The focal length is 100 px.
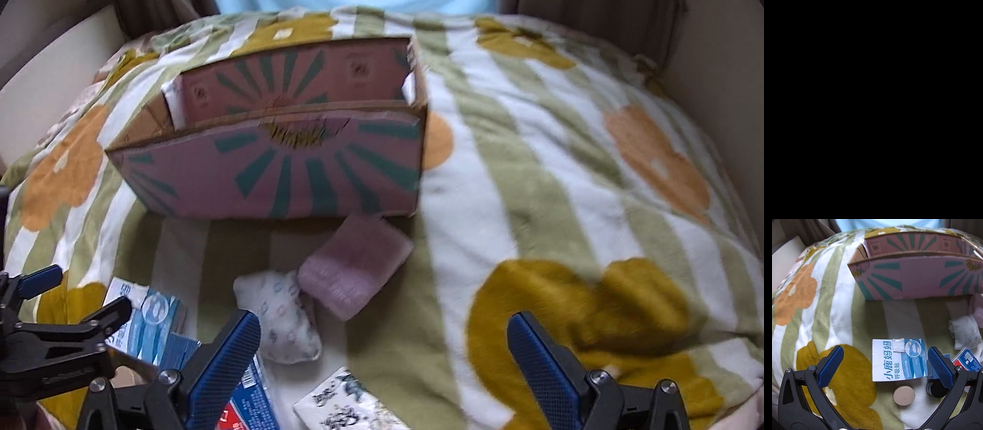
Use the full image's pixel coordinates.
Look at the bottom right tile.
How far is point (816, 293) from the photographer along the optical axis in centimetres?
28.0

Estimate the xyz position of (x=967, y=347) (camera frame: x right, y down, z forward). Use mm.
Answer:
(166, 48, 127)

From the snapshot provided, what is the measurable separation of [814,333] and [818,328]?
1.7 cm

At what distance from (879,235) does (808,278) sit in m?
0.298

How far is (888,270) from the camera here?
0.468ft

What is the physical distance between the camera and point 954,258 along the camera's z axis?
0.312 ft

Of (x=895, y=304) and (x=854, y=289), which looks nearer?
(x=895, y=304)

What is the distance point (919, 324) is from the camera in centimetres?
18.4

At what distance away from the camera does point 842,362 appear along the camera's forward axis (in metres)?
0.180

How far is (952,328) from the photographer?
14.6cm

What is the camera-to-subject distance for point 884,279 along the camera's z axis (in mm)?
160

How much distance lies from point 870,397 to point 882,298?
20.1 centimetres

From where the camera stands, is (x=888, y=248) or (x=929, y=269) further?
(x=888, y=248)

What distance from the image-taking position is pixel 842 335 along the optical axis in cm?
21.0

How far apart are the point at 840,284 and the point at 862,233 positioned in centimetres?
55.3

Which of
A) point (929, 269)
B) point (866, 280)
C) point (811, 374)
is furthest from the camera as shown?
point (866, 280)

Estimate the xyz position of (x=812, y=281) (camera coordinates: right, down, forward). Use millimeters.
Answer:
(-244, -151, 287)
